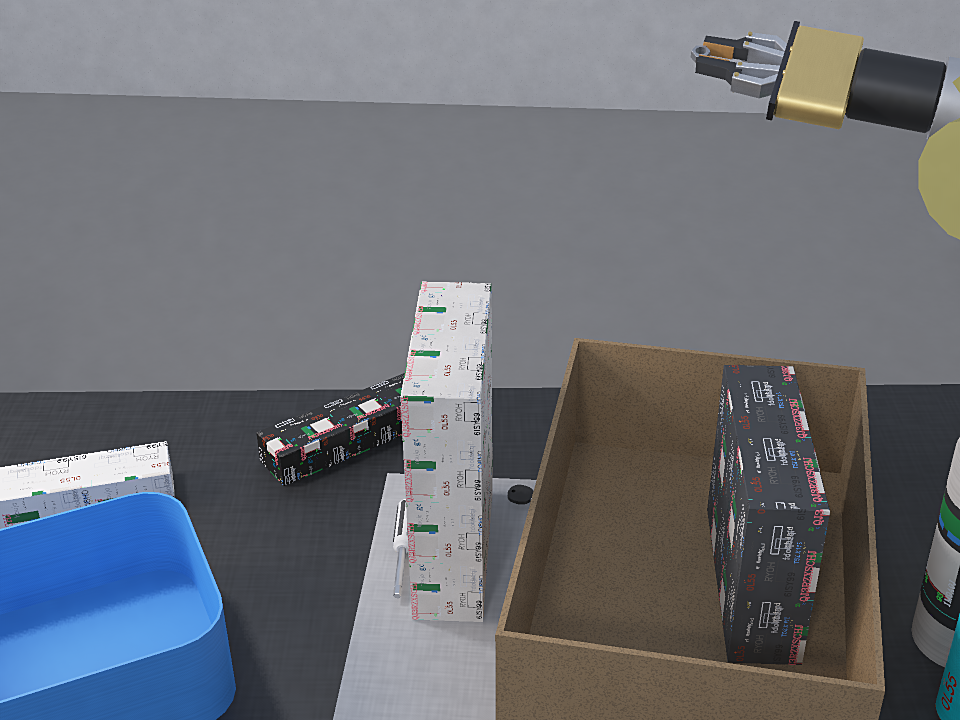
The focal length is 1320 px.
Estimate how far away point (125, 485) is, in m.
1.183
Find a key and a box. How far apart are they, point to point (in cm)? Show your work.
Key: pixel (520, 494), depth ≈ 121.4 cm
Box: pixel (332, 432), depth ≈ 124.1 cm
Gap across the image ≈ 18.4 cm
Depth gap = 124.1 − 121.4 = 2.7 cm
Distance = √(gap across the image² + depth gap²) = √(18.4² + 2.7²) = 18.6 cm
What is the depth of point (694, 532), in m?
1.170
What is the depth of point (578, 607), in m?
1.095
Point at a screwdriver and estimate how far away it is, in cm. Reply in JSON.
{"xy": [400, 545], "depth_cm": 114.3}
